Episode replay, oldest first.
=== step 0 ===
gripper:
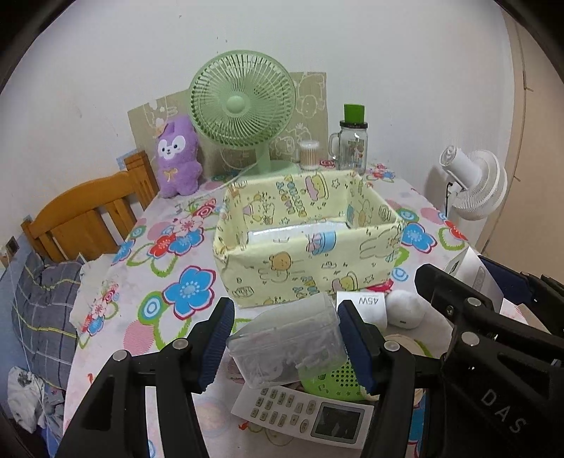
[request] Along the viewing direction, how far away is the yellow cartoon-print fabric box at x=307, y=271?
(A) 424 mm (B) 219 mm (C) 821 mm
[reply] B
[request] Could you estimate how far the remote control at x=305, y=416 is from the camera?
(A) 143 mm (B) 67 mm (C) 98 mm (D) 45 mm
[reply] A
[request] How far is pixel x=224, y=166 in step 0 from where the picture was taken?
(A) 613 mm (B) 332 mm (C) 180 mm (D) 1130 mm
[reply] A
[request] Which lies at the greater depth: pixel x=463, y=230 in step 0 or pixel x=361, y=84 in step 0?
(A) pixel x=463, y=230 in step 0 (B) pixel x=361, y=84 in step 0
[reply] A
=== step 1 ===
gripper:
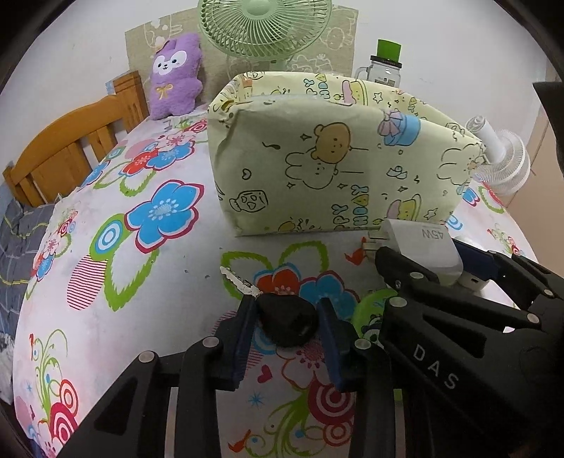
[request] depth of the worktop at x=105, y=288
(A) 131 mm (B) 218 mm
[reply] A
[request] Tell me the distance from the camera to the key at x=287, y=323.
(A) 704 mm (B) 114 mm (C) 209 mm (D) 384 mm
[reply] B
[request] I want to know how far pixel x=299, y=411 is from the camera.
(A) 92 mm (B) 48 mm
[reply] A
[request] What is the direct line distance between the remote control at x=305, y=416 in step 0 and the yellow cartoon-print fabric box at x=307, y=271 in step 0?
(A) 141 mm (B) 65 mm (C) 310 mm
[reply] A
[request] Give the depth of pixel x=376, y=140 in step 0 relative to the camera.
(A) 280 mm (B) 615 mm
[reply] B
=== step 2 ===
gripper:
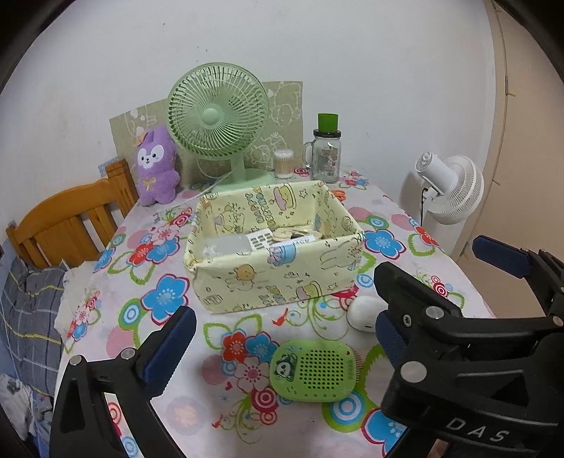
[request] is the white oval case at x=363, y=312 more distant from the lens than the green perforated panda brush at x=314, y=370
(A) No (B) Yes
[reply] B
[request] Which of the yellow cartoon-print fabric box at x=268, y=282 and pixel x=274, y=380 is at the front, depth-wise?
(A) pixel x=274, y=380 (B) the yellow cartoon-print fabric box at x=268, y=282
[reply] A
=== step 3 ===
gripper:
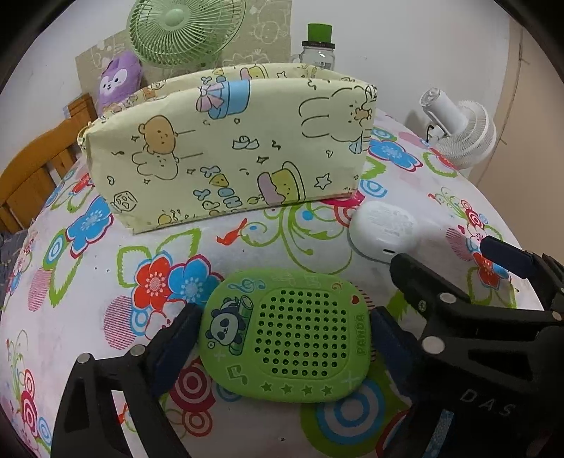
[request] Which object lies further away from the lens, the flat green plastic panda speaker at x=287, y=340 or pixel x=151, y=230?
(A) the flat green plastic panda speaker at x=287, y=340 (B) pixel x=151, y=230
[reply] B
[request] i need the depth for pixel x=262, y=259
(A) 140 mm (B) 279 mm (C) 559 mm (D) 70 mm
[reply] A
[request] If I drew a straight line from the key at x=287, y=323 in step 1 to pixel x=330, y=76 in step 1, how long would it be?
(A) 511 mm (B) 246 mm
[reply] B
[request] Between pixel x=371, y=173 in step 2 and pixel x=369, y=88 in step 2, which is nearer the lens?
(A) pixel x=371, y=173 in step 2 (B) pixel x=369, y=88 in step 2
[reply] B
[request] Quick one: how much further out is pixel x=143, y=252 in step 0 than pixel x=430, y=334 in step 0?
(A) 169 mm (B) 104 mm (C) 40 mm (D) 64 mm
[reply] A
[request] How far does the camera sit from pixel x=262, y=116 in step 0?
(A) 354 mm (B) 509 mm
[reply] A
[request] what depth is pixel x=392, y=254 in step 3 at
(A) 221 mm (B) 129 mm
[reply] B
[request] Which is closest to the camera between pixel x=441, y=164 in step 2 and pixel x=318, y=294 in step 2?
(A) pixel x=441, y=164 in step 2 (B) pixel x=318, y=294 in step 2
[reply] B
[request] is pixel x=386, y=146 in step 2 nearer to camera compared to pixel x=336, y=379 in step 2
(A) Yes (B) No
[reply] B
